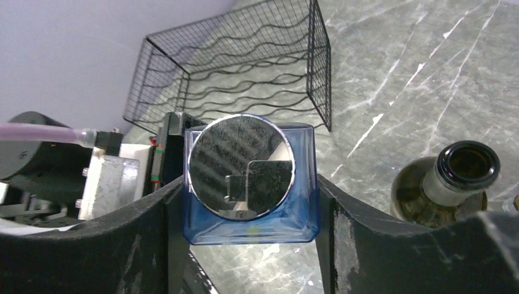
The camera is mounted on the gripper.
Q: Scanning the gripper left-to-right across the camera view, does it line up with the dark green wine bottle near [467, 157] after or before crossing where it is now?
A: after
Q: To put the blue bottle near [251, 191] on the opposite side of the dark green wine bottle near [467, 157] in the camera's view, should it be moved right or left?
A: right
